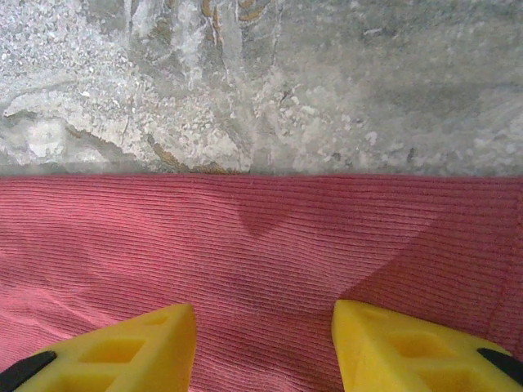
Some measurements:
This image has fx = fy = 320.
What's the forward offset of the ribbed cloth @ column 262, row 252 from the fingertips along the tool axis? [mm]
11 mm.

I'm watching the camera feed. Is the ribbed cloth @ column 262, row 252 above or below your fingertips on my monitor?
Above.

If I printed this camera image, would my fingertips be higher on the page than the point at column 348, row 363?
Yes.

